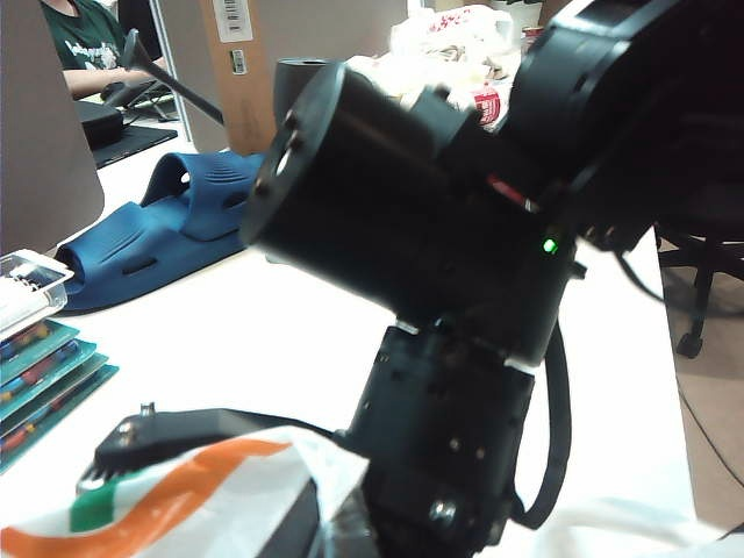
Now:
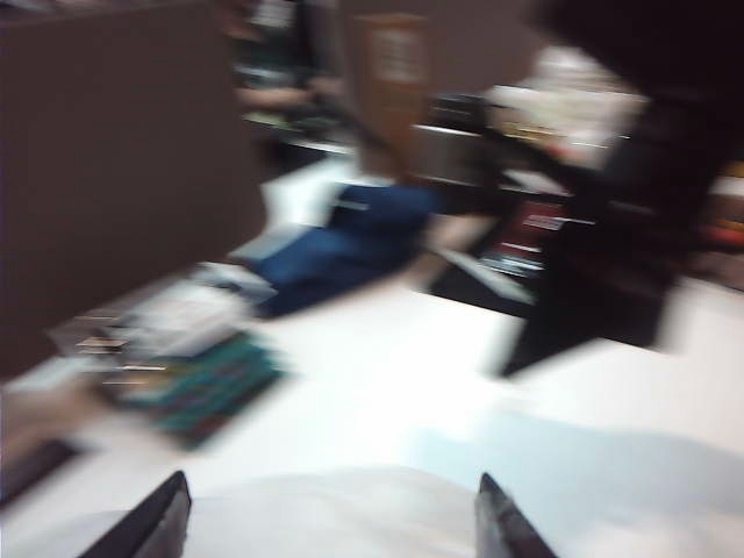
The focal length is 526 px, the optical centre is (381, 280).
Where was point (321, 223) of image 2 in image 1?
[142, 199]
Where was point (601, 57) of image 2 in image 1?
moved
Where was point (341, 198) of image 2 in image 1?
[160, 167]
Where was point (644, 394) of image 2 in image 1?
hidden
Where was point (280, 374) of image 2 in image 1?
[98, 369]
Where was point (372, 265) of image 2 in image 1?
[205, 240]
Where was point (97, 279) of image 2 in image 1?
out of view
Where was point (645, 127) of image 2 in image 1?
moved
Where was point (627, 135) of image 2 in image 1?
moved
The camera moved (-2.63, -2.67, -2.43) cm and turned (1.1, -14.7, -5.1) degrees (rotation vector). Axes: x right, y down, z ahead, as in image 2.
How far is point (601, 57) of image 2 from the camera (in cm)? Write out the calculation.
In image 1: it moved, so can't triangulate
Estimated depth: about 23.7 cm
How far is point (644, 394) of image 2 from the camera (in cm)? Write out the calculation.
In image 1: hidden, so can't triangulate
Estimated depth: about 47.9 cm
